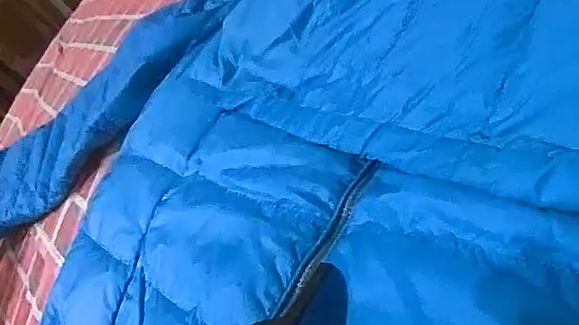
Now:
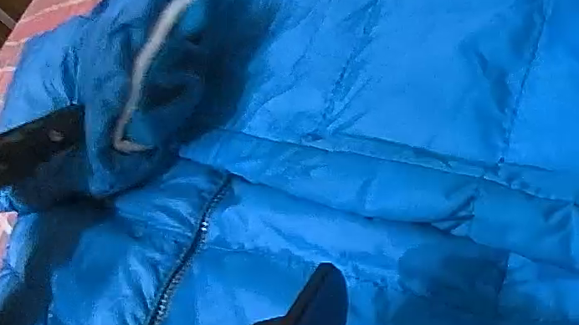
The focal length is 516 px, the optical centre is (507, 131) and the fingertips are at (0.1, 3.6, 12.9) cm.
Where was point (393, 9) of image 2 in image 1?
[543, 30]
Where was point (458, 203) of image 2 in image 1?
out of view
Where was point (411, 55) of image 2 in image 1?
[566, 72]
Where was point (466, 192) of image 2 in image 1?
out of view
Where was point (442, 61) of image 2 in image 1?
out of view
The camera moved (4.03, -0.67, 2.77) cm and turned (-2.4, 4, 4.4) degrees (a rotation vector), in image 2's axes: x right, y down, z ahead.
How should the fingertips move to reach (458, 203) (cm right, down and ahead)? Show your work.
In image 1: out of view, so can't triangulate
Depth by eye ≈ 13.4 cm
Right of the camera = (x − centre x) × depth ÷ focal length = (458 − 507) × 13.4 ÷ 516 = -1.3 cm
Down from the camera = (y − centre y) × depth ÷ focal length = (203 − 131) × 13.4 ÷ 516 = 1.9 cm
Offset = (right, down, depth) − fingertips = (-1.3, 1.9, 13.4) − (0.1, 3.6, 12.9) = (-1.4, -1.7, 0.5) cm
If I closed now, would that point be between the fingertips? maybe
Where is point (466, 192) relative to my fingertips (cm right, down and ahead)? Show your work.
In image 1: out of view, so can't triangulate
Depth by eye ≈ 13.5 cm
Right of the camera = (x − centre x) × depth ÷ focal length = (466 − 507) × 13.5 ÷ 516 = -1.1 cm
Down from the camera = (y − centre y) × depth ÷ focal length = (192 − 131) × 13.5 ÷ 516 = 1.6 cm
Offset = (right, down, depth) − fingertips = (-1.1, 1.6, 13.5) − (0.1, 3.6, 12.9) = (-1.2, -2.0, 0.6) cm
If I closed now, would that point be between the fingertips? no
